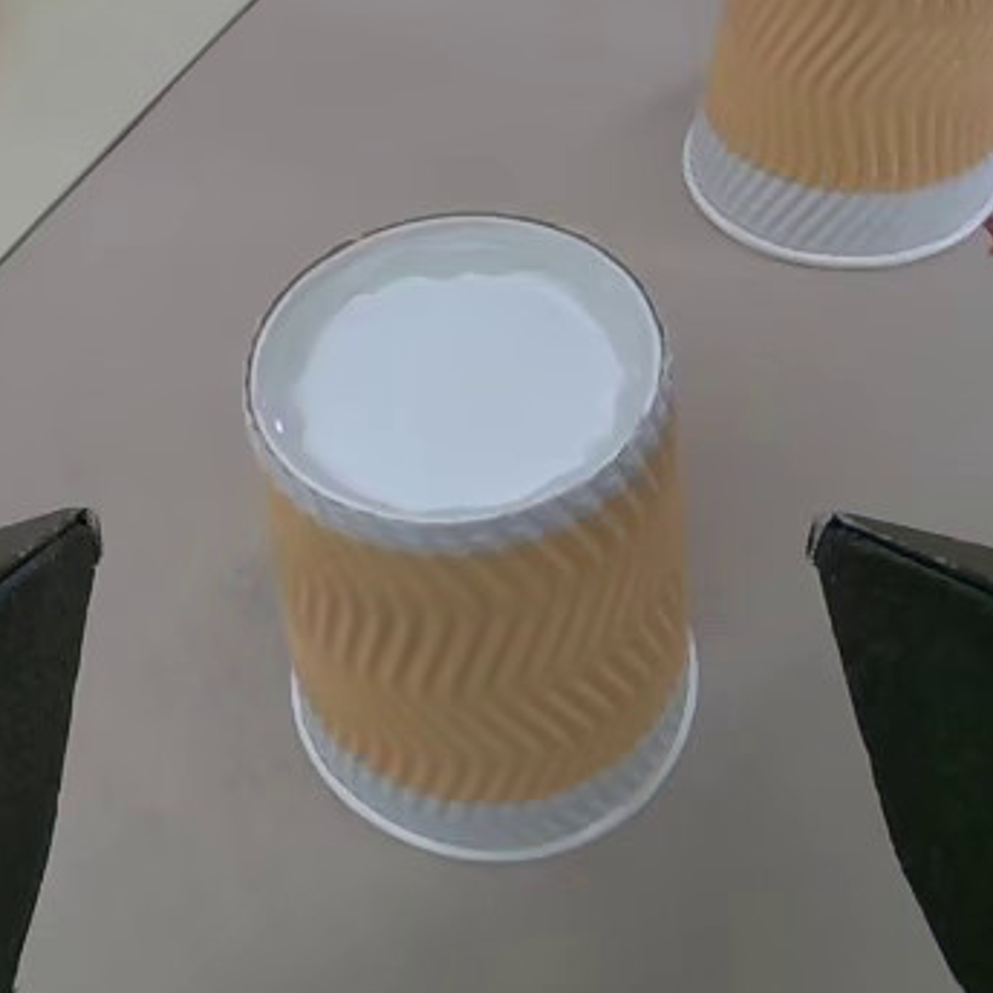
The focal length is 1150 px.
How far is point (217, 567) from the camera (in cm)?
23.1
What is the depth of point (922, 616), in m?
0.085
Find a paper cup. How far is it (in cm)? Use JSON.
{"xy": [463, 431], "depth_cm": 14.4}
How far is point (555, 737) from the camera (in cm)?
16.8
